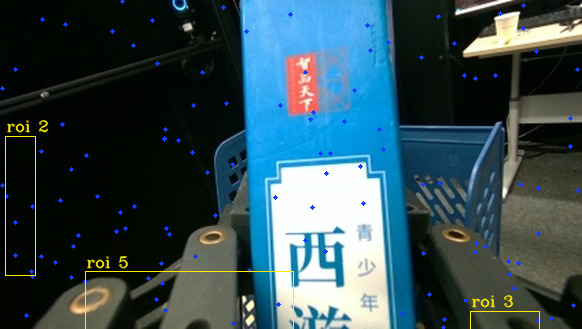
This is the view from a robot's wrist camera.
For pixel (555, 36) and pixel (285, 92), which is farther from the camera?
Pixel (555, 36) sits farther back.
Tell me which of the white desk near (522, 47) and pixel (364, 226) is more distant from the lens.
The white desk near (522, 47) sits farther back.
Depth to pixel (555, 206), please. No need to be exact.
Looks like 135 cm.
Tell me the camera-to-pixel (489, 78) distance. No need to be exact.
165 cm from the camera.
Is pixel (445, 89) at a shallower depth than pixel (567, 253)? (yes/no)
No.
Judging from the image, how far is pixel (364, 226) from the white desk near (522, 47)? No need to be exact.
They're about 141 cm apart.
